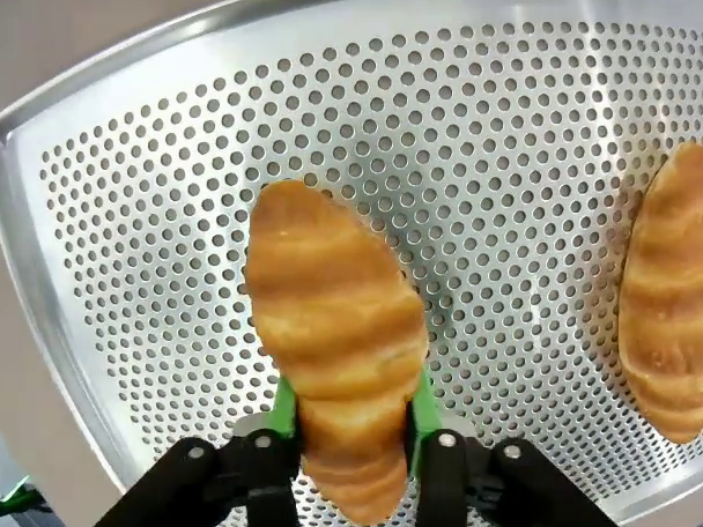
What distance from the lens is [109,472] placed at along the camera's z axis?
18.3cm

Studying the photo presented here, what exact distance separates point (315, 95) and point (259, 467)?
0.118 meters

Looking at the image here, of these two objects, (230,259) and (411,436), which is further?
(230,259)

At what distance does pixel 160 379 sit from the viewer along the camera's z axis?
0.175m

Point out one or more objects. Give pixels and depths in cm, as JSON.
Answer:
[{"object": "tray", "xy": [502, 158], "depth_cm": 14.3}]

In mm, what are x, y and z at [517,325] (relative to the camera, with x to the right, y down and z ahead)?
(68, 25, 161)

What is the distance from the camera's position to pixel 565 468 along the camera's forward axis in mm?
187

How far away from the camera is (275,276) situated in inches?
4.59

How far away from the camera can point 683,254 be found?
12.0 centimetres

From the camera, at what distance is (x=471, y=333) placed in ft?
0.534

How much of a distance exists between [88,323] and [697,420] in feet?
0.927

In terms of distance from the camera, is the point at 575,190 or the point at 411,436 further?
the point at 575,190

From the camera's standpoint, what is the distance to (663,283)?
12.6cm

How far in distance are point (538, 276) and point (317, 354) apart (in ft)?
0.312

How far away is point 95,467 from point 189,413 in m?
0.097

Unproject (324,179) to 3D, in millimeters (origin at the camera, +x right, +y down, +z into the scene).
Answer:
(-10, -30, 147)

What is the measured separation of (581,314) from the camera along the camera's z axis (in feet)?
0.522

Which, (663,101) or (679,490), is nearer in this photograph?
(663,101)
